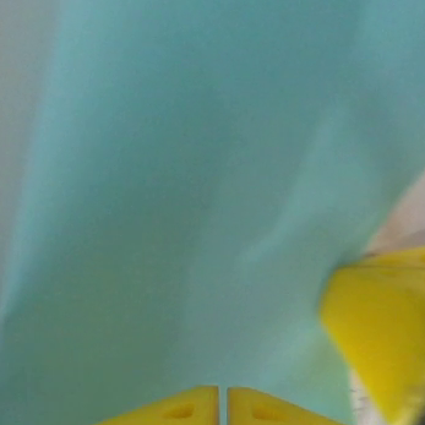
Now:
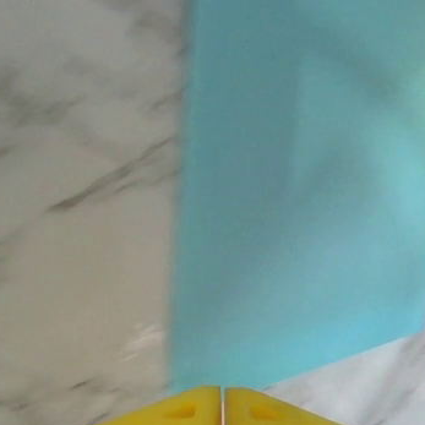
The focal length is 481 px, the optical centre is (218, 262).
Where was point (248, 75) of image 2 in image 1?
out of view
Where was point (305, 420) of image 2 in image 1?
on the gripper
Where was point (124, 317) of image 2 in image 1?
out of view
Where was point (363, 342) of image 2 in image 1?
out of view
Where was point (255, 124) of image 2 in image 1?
out of view
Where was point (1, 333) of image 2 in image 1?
out of view
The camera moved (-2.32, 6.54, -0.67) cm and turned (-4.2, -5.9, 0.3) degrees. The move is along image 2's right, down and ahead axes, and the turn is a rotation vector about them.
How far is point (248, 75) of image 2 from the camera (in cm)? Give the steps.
In image 1: out of view, so can't triangulate
Depth by eye ≈ 9.7 cm
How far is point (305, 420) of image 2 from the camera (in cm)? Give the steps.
In image 1: it moves with the camera, so can't triangulate
Depth by eye ≈ 7.5 cm
